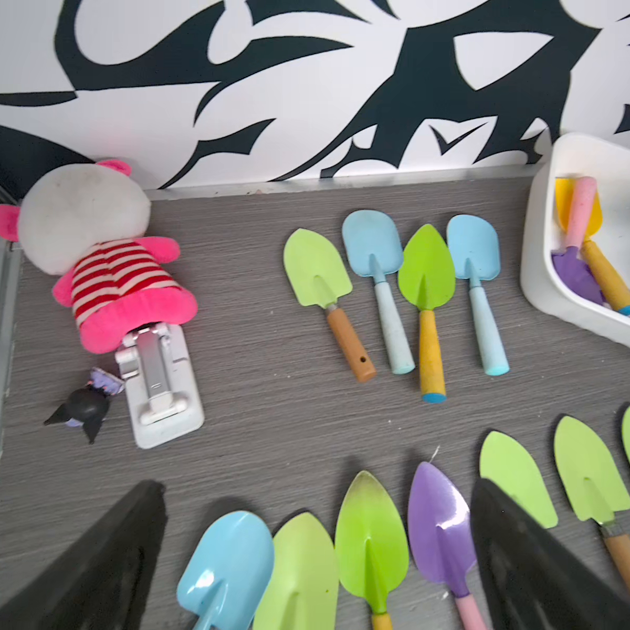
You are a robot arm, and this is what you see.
Question: From the camera's perspective, should a hand pushing the blue shovel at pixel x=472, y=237 sideways away from the gripper start on its right or left side?
Answer: left

Question: Which direction of camera yaw, right or left, would bring the blue shovel closer to the middle of the image?
Answer: right

Question: If the image is revealed gradually from the bottom up, which of the blue shovel or the purple shovel blade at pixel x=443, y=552 appears last?
Answer: the blue shovel

Question: If a scanner read this picture from top to bottom, which of the blue shovel or the purple shovel blade would get scanned first?
Answer: the blue shovel

Question: In an image editor, if I drag the gripper horizontally until it overlaps the purple shovel blade, which direction, left or right, do I drag?
Answer: right

Question: For a person standing where the camera is and facing the same way, which hand, left or right, is nearer to the purple shovel blade?
Answer: right

